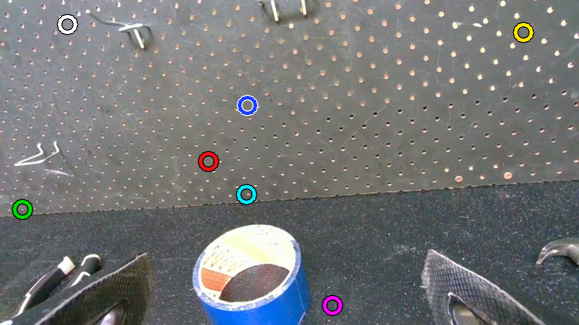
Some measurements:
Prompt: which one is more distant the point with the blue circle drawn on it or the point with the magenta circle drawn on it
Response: The point with the blue circle drawn on it

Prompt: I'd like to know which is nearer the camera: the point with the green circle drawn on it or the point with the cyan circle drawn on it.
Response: The point with the cyan circle drawn on it

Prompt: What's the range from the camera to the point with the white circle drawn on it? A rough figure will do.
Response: 328 millimetres

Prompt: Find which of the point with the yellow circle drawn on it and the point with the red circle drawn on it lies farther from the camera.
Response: The point with the red circle drawn on it

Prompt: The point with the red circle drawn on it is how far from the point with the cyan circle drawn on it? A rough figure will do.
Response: 66 millimetres

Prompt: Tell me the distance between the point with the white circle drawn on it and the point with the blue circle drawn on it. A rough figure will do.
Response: 219 millimetres

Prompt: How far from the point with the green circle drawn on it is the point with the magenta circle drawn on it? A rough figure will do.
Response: 526 millimetres

